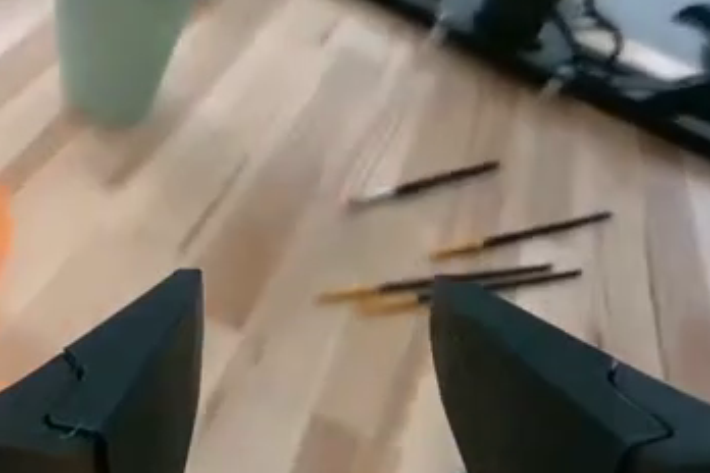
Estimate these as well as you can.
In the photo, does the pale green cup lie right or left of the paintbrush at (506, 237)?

Left.

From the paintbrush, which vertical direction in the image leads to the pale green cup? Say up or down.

Up.

